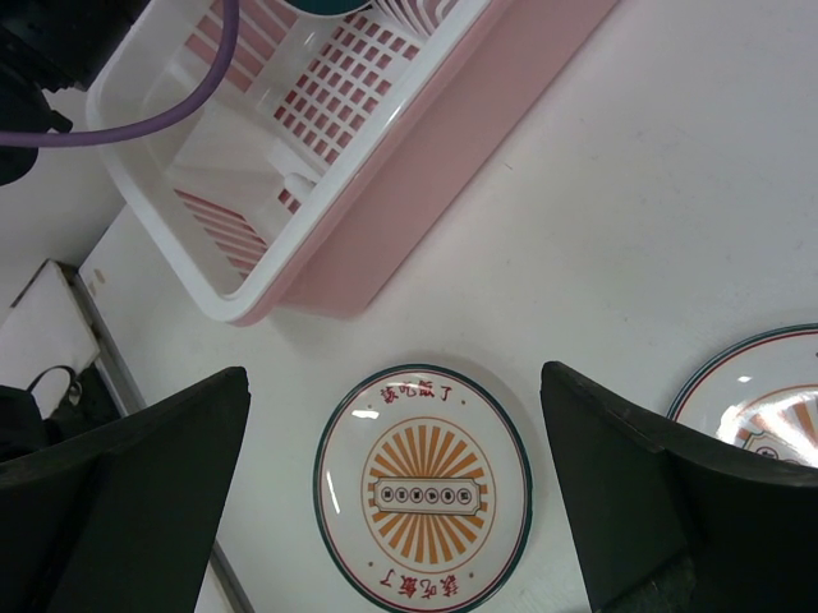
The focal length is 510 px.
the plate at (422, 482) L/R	Right.
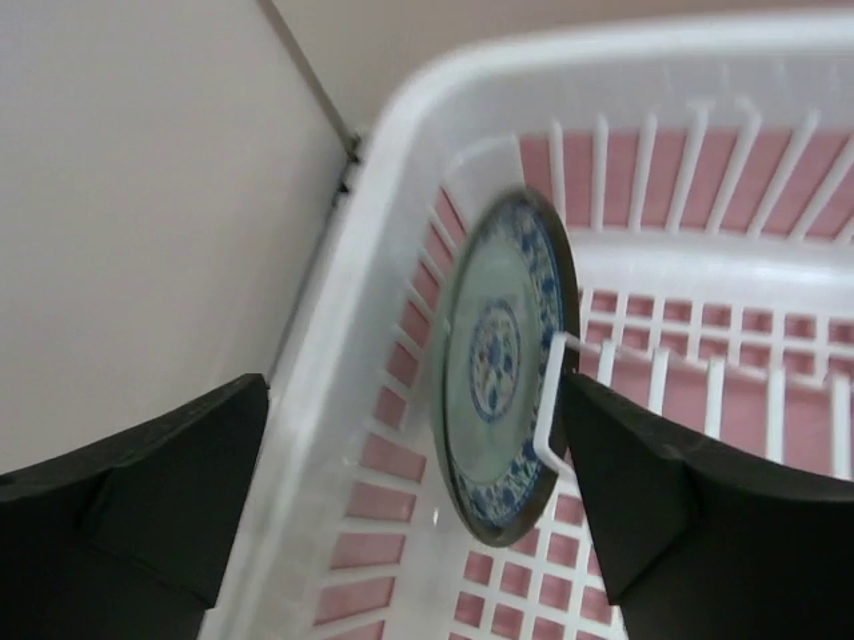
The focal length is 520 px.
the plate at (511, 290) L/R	Right.
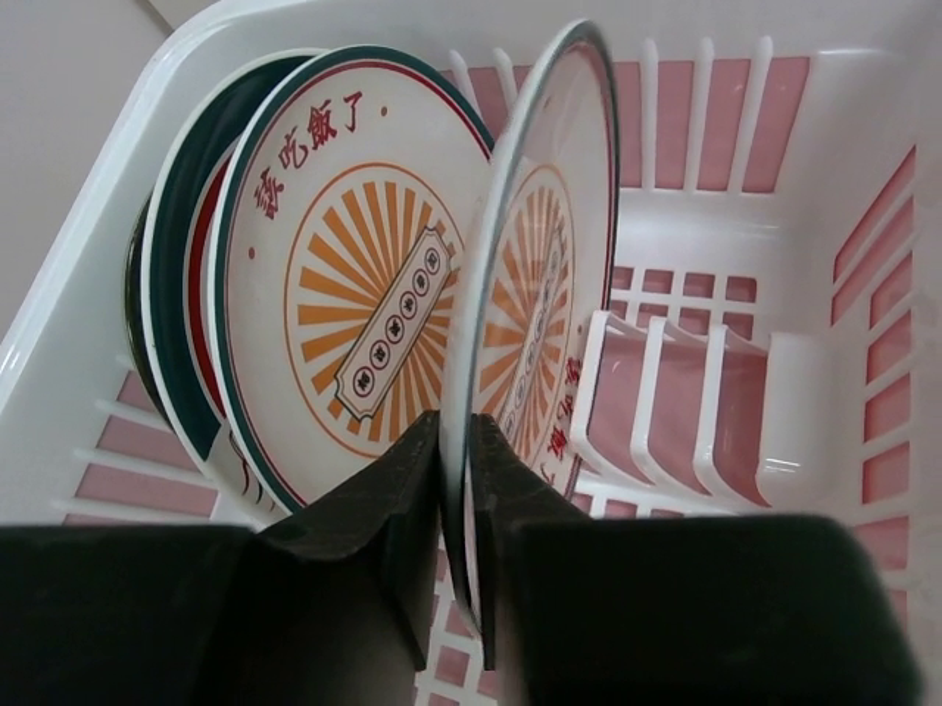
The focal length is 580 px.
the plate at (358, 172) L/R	Left.
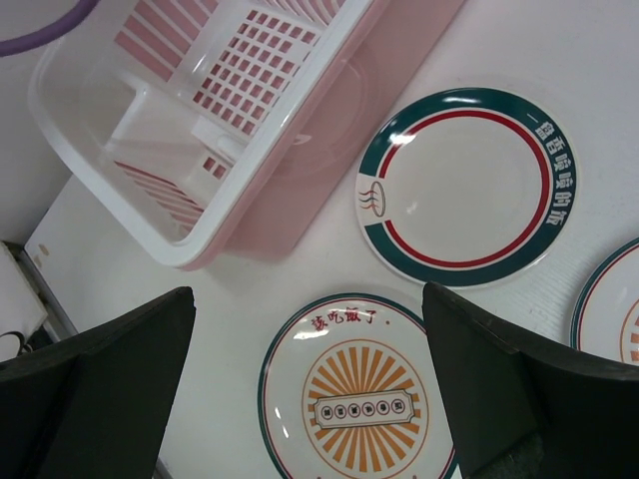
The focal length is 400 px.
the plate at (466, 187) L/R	Right.
